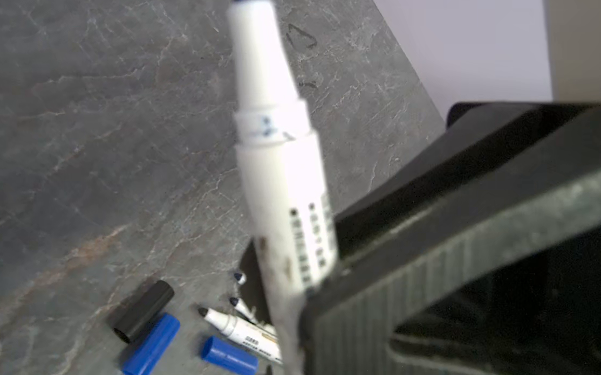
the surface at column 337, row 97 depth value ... 42.2 centimeters
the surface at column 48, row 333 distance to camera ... 18.9 centimeters
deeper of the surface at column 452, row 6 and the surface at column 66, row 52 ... the surface at column 452, row 6
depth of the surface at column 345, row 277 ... 6.2 centimeters
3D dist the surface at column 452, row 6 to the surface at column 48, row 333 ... 60.4 centimeters
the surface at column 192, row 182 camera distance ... 27.0 centimeters
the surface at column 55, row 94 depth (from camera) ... 23.6 centimeters
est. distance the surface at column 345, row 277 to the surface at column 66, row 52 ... 27.0 centimeters
